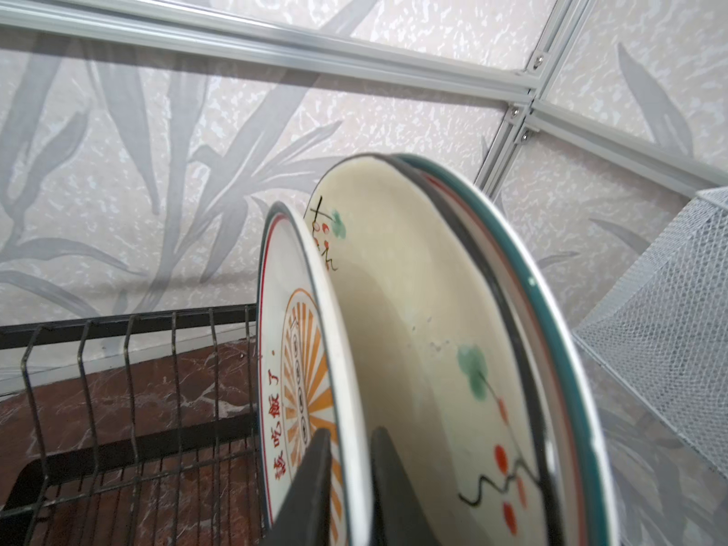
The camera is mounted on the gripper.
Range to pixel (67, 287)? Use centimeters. 35.8 cm
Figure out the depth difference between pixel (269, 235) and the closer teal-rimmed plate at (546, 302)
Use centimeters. 10.4 cm
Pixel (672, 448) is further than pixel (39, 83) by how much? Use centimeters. 15.6 cm
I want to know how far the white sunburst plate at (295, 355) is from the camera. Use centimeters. 17.2 cm
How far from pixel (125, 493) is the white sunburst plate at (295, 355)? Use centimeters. 32.0 cm
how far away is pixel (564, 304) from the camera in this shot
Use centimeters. 49.4 cm
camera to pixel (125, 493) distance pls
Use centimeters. 32.0 cm
